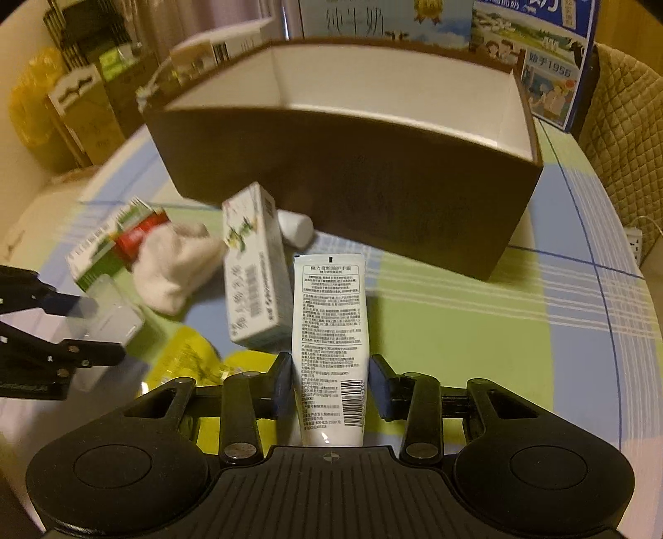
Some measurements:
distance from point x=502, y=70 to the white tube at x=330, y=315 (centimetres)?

I'd say 35.2 cm.

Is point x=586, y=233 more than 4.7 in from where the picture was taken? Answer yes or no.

Yes

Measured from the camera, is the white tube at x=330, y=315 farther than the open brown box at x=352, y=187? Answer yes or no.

No

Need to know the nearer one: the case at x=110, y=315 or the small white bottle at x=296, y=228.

The case is nearer.

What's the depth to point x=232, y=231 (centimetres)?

The camera is 23.1 cm from point x=232, y=231.

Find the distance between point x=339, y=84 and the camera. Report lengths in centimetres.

It's 37.1 cm away.

